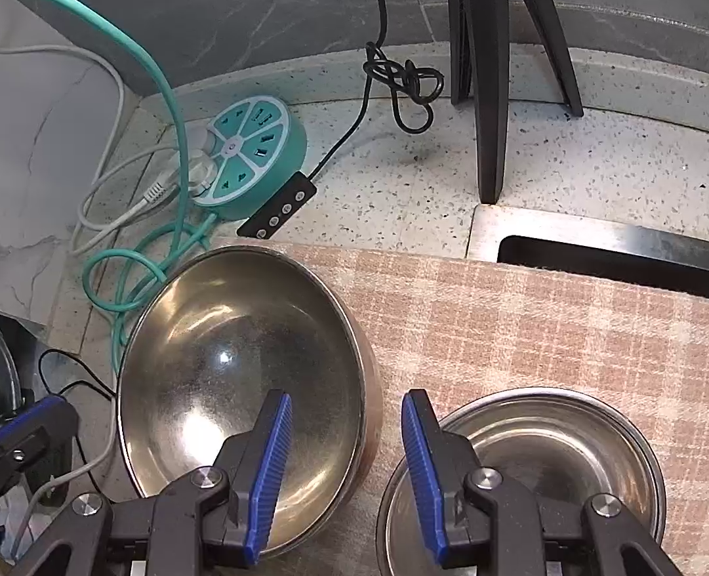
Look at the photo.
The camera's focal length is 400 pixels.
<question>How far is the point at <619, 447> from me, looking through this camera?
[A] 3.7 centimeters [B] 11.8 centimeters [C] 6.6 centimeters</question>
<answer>[B]</answer>
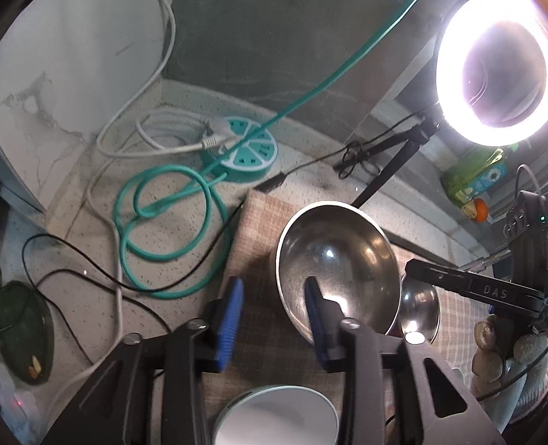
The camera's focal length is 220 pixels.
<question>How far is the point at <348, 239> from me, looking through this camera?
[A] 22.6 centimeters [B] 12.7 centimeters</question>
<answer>[A]</answer>
